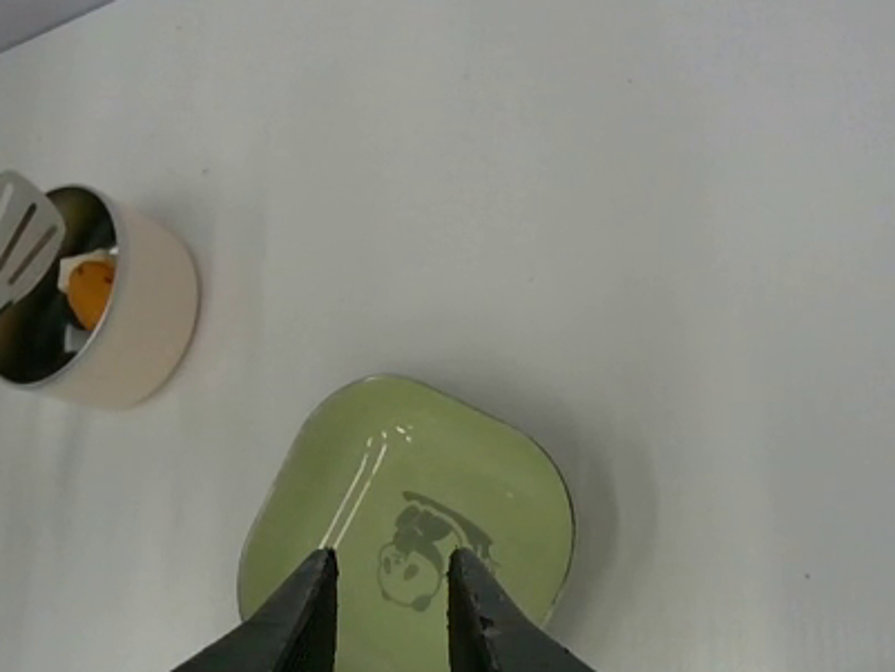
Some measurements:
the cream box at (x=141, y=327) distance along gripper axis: 10 in
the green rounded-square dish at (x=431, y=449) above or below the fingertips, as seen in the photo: above
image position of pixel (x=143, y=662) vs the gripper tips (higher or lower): lower
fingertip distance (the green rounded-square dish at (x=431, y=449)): 10 in
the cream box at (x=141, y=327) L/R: left
